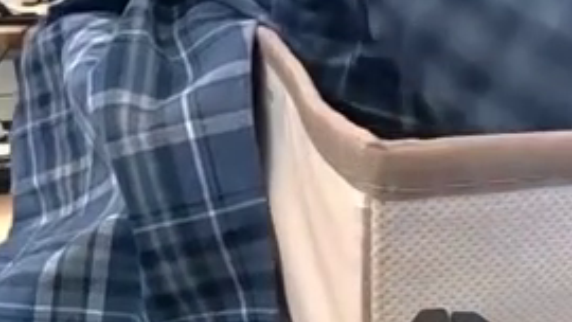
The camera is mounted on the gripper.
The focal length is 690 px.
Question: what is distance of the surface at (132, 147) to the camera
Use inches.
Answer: 9.7 in.

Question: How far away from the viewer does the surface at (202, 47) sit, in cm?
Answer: 24.7 cm.

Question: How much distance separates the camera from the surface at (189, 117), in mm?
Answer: 240 mm.

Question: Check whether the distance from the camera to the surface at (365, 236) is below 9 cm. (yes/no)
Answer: No.

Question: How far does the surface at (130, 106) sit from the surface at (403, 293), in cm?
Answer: 15.1 cm.

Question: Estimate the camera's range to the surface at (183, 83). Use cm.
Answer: 24.5 cm.

